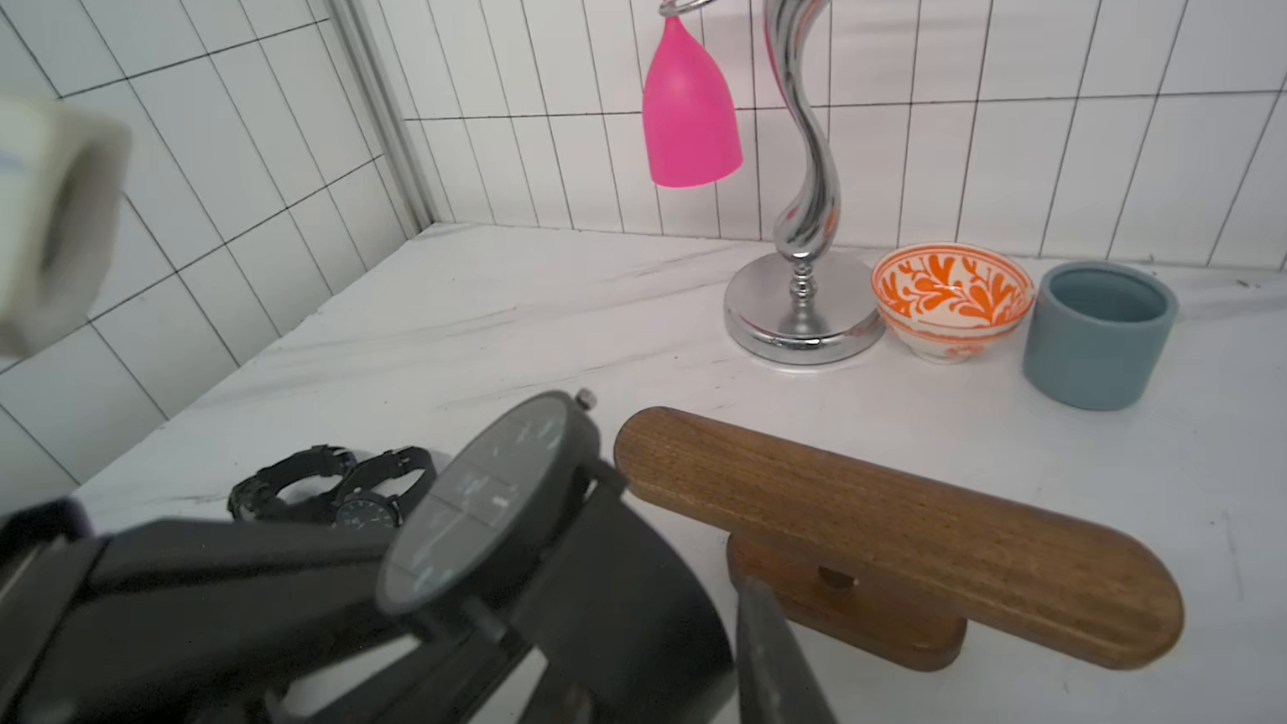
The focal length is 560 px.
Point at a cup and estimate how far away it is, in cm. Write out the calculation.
Position in the image: (1083, 353)
Edges: (1073, 405), (1120, 265)
Apparent size = √((1120 - 1073)² + (405 - 265)²) = 148 px
Real size ≈ 9.9 cm
Depth = focal length × real size / apparent size = 560 × 9.9 / 148 = 37.5 cm
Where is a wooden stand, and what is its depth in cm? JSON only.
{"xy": [882, 553], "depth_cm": 25.9}
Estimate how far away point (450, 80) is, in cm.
74.6
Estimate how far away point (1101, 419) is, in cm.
39.5
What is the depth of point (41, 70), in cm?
48.8
